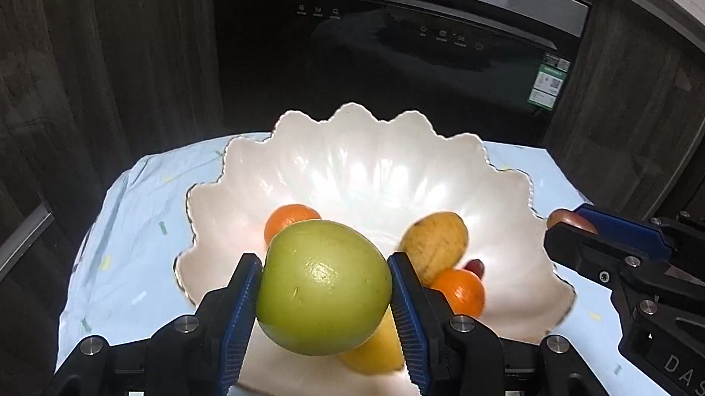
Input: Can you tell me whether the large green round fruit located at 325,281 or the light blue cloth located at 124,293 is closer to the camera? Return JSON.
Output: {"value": "large green round fruit"}
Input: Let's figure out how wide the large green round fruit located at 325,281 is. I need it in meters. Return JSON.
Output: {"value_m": 0.040}
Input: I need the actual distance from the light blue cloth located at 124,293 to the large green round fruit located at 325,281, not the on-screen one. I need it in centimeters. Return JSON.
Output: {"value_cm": 21.4}
